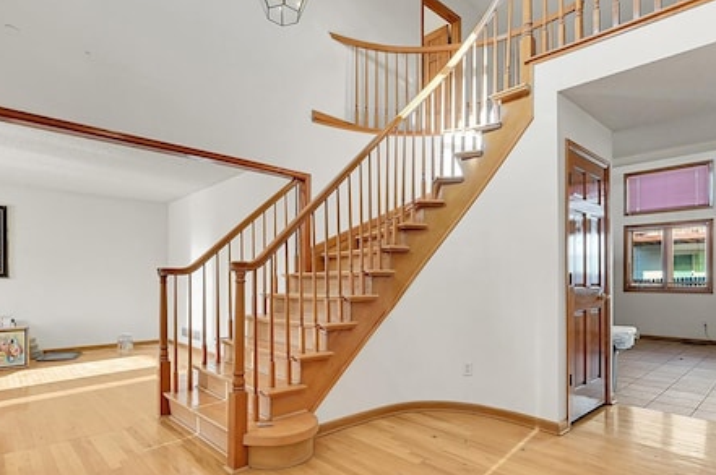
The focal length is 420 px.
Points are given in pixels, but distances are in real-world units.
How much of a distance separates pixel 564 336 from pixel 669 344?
5019 mm

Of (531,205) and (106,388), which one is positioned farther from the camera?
(106,388)

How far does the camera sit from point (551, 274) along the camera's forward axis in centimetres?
302

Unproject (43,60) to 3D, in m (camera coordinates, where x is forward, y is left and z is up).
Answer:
(2.72, 2.02, 1.12)

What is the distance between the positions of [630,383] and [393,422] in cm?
283

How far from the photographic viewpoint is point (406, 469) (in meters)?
2.27

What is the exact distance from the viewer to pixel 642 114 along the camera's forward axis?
357cm

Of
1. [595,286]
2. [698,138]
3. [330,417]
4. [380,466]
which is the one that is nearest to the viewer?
[380,466]

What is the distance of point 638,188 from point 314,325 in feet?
23.0

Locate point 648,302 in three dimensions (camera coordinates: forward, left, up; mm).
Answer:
(7062, -4830, -1122)

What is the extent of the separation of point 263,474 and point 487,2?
7.27 meters

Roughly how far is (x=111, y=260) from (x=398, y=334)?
210 inches

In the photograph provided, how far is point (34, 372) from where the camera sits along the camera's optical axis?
181 inches

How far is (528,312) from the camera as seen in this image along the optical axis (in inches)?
122

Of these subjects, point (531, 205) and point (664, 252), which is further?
point (664, 252)

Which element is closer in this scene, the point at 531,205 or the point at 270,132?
the point at 531,205

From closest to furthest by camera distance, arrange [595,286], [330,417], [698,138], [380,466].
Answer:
1. [380,466]
2. [330,417]
3. [595,286]
4. [698,138]

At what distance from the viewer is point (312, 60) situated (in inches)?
167

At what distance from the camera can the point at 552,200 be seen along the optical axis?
3.06m

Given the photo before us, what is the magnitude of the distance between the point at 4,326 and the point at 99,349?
1.34 m

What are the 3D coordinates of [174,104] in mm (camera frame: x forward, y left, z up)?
(3269, 1414, 1002)

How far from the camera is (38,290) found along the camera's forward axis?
5.69 m

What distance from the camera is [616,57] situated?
113 inches
